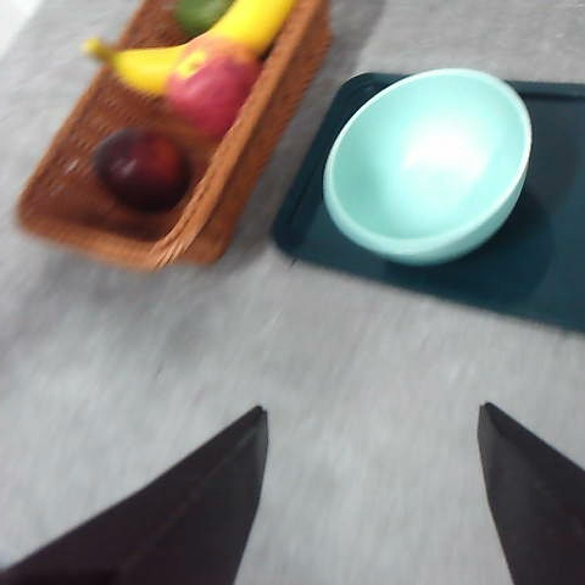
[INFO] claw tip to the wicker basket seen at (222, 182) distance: 292 mm
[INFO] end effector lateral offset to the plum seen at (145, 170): 172 mm to the left
